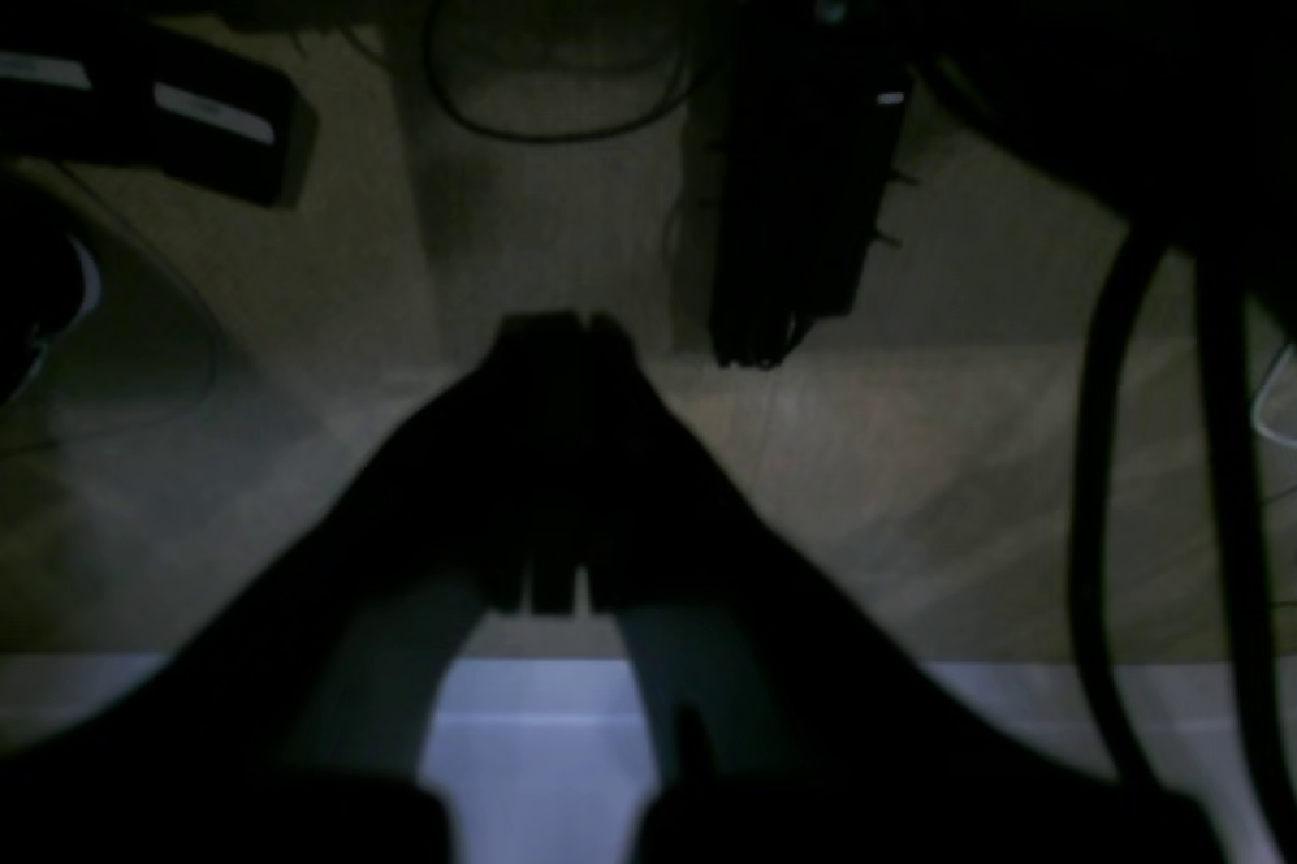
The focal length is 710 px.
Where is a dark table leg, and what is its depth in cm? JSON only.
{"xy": [803, 214], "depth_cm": 57.4}
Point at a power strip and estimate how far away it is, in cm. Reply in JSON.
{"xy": [90, 95], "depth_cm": 54.0}
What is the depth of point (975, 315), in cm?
68.6
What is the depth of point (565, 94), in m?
0.561
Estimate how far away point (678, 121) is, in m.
0.569
